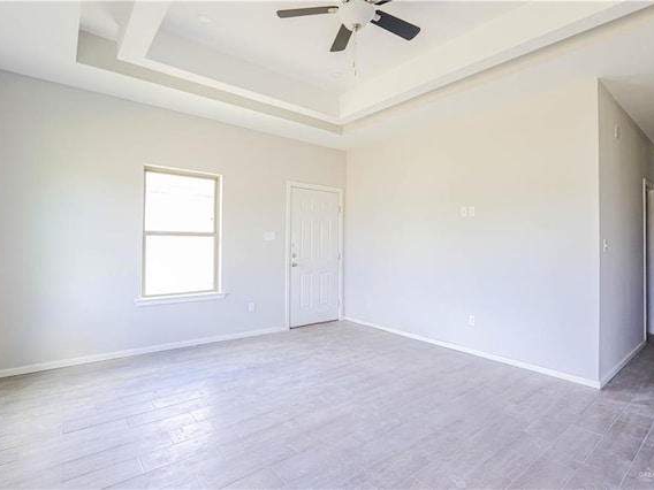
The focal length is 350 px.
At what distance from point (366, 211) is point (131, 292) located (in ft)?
11.0

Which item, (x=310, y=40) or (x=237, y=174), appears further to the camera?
(x=237, y=174)

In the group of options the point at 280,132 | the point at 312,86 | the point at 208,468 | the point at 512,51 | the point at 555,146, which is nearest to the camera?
the point at 208,468

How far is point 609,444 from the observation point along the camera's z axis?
2189 mm

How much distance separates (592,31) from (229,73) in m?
3.09

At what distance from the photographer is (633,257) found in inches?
156

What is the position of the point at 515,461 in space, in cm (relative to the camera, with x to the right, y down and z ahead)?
(112, 128, 202)

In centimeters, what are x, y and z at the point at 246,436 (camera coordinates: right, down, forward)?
(-53, 127, 231)

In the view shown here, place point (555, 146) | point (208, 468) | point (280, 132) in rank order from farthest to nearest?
point (280, 132) > point (555, 146) > point (208, 468)

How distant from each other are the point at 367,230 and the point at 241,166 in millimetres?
2106

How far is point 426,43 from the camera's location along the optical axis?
124 inches

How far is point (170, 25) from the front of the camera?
9.80 feet

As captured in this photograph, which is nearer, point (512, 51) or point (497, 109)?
point (512, 51)

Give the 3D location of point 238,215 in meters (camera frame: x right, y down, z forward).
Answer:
(-1.17, -0.39, 4.66)

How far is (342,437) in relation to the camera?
229 cm

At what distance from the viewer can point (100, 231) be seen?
370cm

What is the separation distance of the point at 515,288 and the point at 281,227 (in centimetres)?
310

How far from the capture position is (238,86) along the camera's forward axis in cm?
355

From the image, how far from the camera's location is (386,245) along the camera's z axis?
511 centimetres

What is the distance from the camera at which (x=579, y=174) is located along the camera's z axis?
318 centimetres

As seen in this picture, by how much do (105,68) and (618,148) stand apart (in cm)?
506

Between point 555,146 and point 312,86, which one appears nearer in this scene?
point 555,146

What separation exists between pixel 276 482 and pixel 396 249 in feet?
11.6
